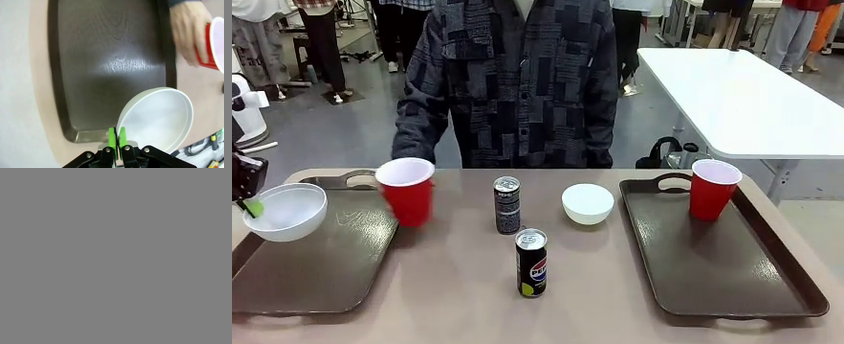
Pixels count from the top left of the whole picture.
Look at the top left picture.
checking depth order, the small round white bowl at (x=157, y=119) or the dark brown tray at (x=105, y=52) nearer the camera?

The small round white bowl

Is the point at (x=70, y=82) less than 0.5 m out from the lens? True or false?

True

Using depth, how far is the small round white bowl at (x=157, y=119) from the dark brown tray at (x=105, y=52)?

0.181 m

